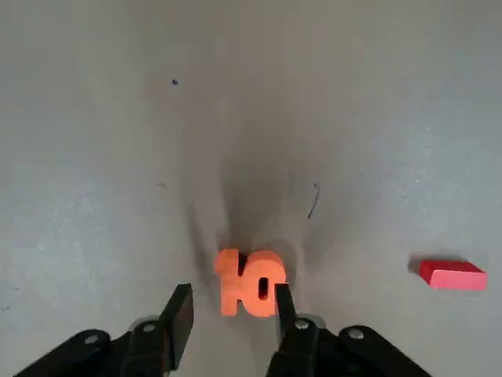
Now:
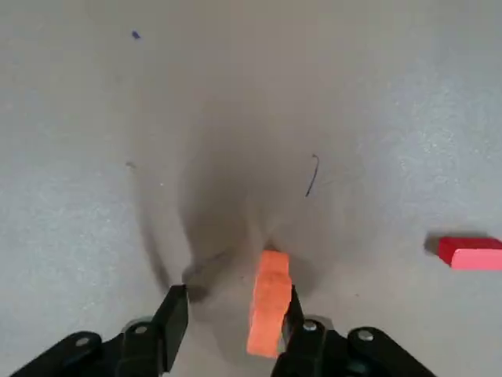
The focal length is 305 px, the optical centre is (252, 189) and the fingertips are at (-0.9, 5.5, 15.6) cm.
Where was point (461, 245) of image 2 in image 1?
[439, 267]
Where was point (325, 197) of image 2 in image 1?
[324, 220]
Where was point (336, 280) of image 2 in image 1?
[331, 291]
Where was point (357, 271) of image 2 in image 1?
[349, 284]
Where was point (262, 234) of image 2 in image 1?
[272, 248]
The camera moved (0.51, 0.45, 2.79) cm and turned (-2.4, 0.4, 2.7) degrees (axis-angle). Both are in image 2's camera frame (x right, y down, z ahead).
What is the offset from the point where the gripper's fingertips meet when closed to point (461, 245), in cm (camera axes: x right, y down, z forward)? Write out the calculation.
Same point in image 1: (439, 267)
Lens distortion: small
Corrected for the turn = (439, 267) rotated by (2.4, -0.4, -2.7) degrees = (438, 245)
Shift in x = 438 − 461 = -23 px
Pixels from centre = 438 − 252 = 186 px
Depth = (focal length × move right − pixels from centre × move ahead) / shift = (305 × 0.51 − 186 × 2.79) / (-23) = (155.55 − 518.94) / (-23) = -363.39 / (-23) = 15.8 cm
Right of the camera ≈ 11.0 cm
Down from the camera ≈ 2.9 cm
Offset = (right, down, depth) − fingertips = (11.0, 2.9, 15.8) − (-0.9, 5.5, 15.6) = (11.9, -2.6, 0.2) cm
Between the fingers? no
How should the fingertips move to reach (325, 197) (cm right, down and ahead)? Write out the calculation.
Same point in image 1: (324, 220)
Lens distortion: small
Corrected for the turn = (324, 220) rotated by (2.4, -0.4, -2.7) degrees = (323, 204)
Shift in y = 204 − 197 = 7 px, too small to triangulate
Estimated depth ≈ 14.8 cm
Right of the camera = (x − centre x) × depth / focal length = (325 − 252) × 14.8 / 305 = 3.5 cm
Down from the camera = (y − centre y) × depth / focal length = (197 − 189) × 14.8 / 305 = 0.4 cm
Offset = (right, down, depth) − fingertips = (3.5, 0.4, 14.8) − (-0.9, 5.5, 15.6) = (4.4, -5.1, -0.8) cm
Between the fingers? no
